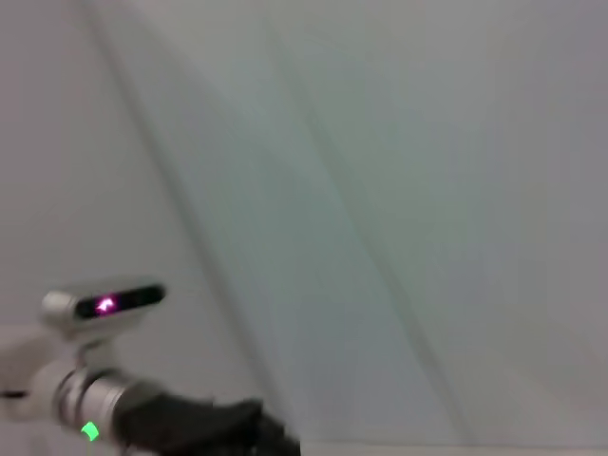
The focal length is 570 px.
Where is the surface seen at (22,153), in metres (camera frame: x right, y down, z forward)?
(-0.454, -0.120, 0.916)

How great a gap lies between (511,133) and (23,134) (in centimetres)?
73.2

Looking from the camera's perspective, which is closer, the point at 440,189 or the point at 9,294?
the point at 440,189

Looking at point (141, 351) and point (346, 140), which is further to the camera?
point (141, 351)

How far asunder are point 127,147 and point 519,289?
639 millimetres

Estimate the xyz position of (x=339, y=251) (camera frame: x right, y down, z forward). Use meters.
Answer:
(0.038, 0.029, 0.755)

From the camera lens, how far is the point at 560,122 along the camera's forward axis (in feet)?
1.801

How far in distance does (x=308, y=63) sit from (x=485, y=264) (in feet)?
1.020

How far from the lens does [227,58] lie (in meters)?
0.757

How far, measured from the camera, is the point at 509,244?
613mm

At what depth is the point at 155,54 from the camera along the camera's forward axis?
2.745 ft

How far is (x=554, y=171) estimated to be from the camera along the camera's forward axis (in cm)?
56.5

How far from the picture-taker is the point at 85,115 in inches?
36.15

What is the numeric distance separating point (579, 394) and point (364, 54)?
1.426 feet

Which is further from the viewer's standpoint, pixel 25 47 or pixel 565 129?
pixel 25 47

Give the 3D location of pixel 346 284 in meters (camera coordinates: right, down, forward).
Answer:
(0.048, 0.074, 0.767)

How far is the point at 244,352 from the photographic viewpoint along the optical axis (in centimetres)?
97.5

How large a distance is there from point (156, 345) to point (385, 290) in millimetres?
436

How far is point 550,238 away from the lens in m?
0.587

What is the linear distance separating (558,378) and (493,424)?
10.7cm

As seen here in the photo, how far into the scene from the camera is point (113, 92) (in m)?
0.922
